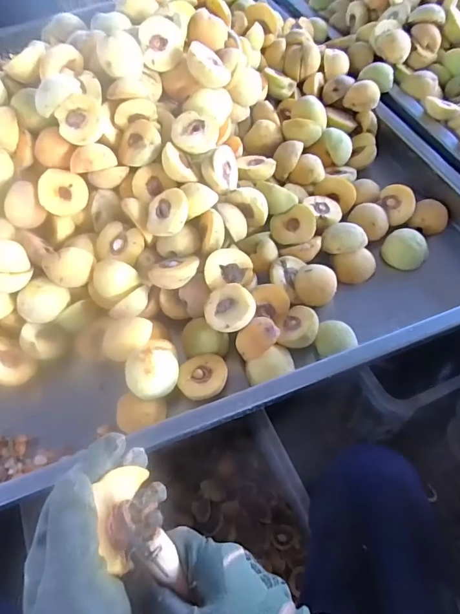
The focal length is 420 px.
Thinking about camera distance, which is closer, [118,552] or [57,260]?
[118,552]

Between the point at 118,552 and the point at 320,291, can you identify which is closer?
the point at 118,552

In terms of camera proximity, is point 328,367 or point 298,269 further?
point 298,269

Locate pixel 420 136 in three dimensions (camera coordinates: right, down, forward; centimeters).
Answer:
(31.3, -28.0, 68.9)

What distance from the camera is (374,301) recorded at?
22.65 inches

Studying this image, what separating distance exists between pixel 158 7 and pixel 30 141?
11.09 inches

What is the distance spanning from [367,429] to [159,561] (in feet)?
1.95

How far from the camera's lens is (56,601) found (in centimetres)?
25.0

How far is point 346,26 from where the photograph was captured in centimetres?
87.5

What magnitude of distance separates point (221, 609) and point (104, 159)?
489 mm

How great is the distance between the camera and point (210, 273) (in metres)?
0.52

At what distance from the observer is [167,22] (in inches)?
22.39

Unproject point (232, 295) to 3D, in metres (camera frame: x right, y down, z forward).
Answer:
(0.004, -0.014, 0.506)

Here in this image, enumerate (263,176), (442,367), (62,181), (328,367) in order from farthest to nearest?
1. (442,367)
2. (263,176)
3. (62,181)
4. (328,367)

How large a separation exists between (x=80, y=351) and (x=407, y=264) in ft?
1.52

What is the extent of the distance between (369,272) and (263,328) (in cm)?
19.4

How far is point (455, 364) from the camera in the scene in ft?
2.13

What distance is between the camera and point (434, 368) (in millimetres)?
673

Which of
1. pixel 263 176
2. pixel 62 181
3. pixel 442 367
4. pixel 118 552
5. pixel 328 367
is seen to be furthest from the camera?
pixel 442 367

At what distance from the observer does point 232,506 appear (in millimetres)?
641

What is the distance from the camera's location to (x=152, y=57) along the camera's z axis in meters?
0.57

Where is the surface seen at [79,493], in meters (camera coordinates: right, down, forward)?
(-0.100, 0.124, 0.278)

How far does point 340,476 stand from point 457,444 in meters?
0.30
